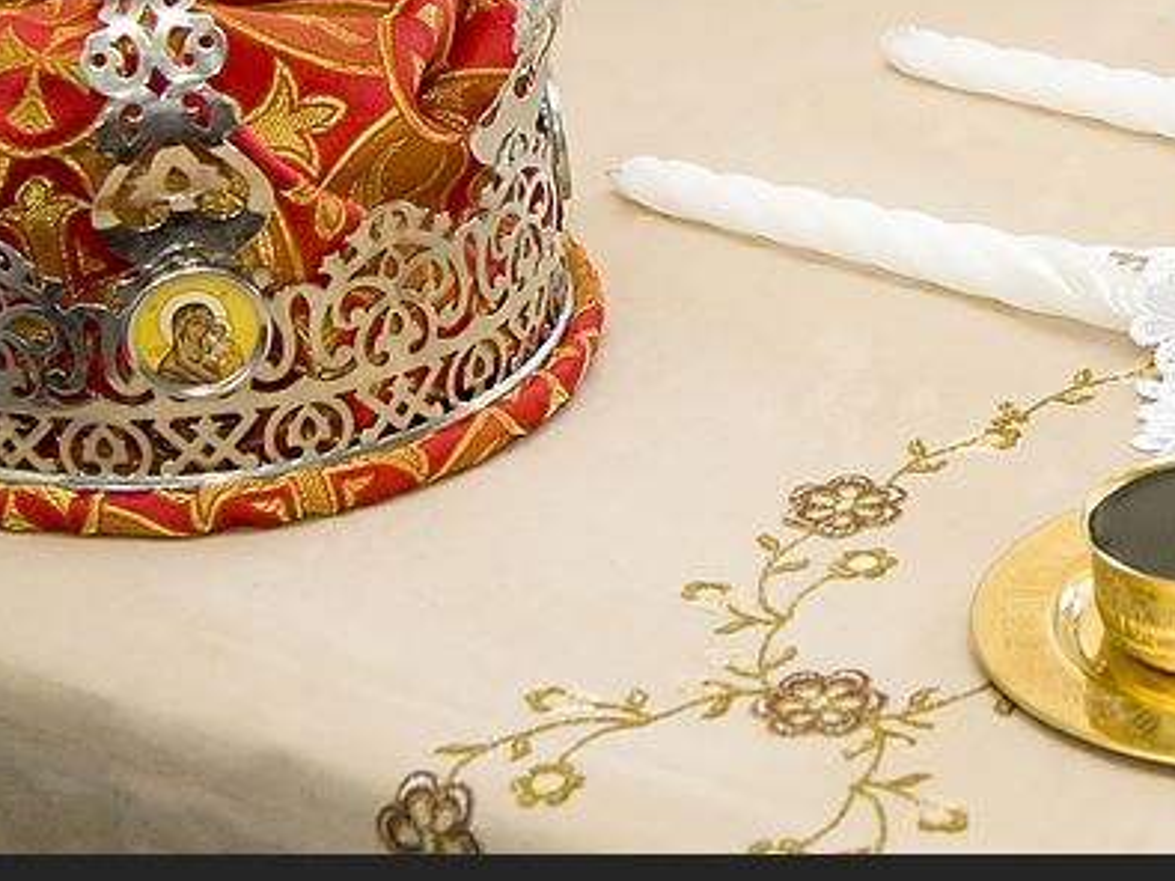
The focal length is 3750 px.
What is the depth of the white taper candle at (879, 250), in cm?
145.5
